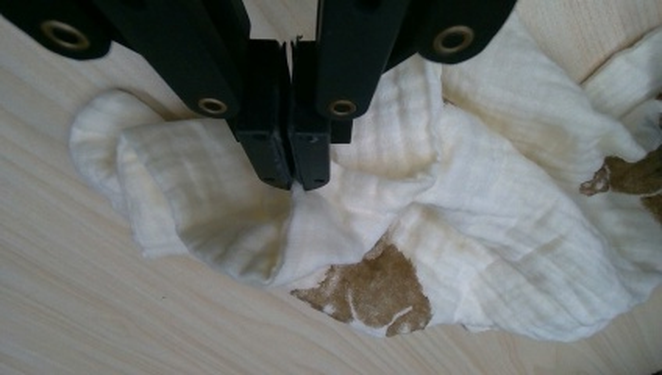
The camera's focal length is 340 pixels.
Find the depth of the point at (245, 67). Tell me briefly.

Maybe 7cm.

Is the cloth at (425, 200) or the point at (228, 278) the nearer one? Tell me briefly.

The cloth at (425, 200) is the nearer one.

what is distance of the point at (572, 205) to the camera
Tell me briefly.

About 13cm from the camera.

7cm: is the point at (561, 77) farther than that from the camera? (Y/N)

Y

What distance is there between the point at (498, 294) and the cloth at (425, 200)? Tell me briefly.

Close to 9cm.

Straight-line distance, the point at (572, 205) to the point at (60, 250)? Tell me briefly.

They're about 22cm apart.

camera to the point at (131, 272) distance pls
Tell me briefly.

Estimated at 17cm.

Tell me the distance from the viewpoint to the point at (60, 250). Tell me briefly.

Maybe 16cm.

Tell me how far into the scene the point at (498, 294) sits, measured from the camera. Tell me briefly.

17cm.

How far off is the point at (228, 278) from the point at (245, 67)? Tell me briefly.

13cm or so.

